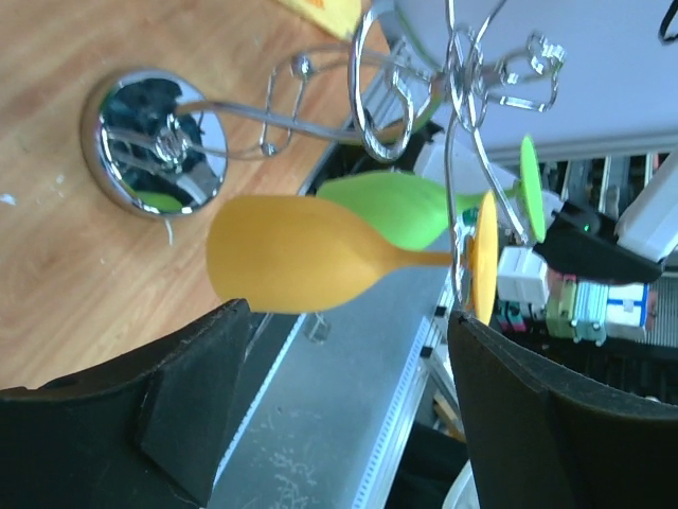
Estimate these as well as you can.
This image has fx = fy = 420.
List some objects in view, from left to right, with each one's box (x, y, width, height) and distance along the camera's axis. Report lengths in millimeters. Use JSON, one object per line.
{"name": "green box", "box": [546, 280, 31, 59], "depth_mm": 3719}
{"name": "white plastic box", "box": [606, 283, 43, 58], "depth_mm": 3531}

